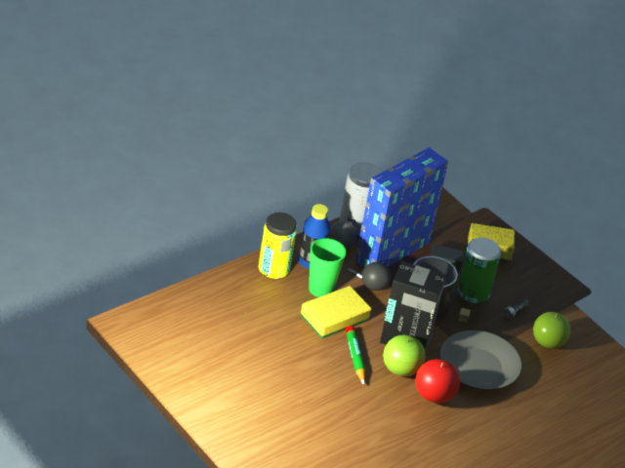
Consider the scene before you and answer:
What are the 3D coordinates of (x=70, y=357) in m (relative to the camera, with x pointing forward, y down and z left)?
(4.490, 0.290, 0.568)

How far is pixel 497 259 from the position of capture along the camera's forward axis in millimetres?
3702

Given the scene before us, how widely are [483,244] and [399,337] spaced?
0.287 meters

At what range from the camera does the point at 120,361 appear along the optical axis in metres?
3.537

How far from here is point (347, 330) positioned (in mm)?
3642

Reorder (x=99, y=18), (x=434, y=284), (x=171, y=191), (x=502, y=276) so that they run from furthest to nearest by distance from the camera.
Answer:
(x=99, y=18) > (x=171, y=191) > (x=502, y=276) > (x=434, y=284)

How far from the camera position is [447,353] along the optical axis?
362.8cm

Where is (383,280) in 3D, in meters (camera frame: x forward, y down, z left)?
(3.723, 0.090, -0.138)

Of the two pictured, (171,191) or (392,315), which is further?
(171,191)

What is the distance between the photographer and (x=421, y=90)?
5.471m

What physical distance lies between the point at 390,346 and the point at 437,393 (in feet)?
0.428

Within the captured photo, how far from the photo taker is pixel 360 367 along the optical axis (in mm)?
3565

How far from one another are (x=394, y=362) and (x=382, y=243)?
293 millimetres

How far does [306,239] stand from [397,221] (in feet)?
0.600

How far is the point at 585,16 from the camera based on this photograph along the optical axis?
5.872 m

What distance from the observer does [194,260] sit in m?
4.800

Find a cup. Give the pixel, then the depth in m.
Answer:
(325,265), 3.655 m

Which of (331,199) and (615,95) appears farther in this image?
(615,95)
